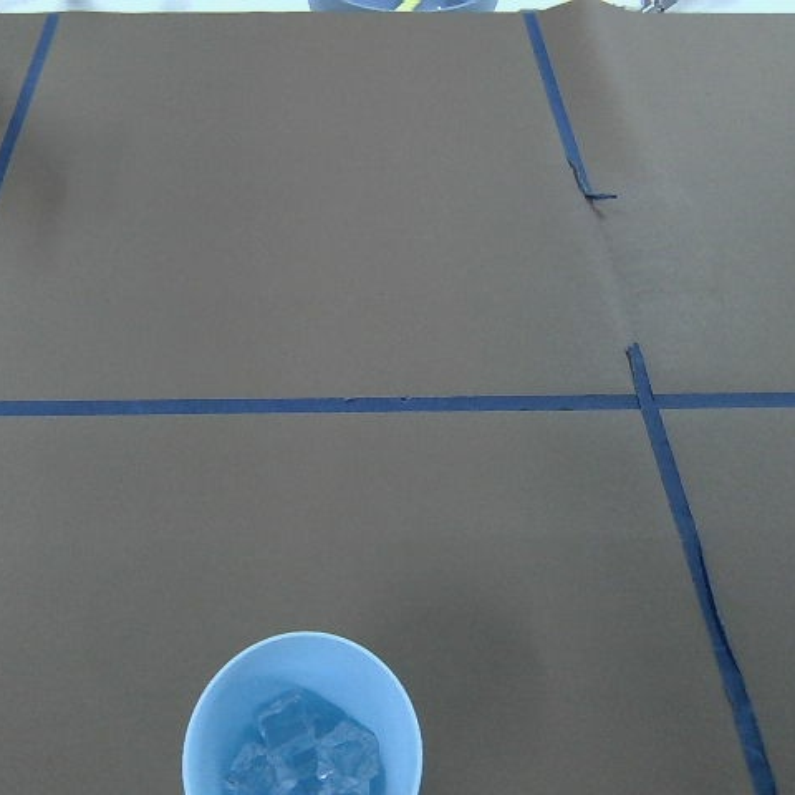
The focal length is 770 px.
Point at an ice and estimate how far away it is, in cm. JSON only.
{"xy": [310, 749], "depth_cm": 29.8}
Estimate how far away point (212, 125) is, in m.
0.562
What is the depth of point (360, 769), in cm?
29.5
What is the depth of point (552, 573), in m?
0.371
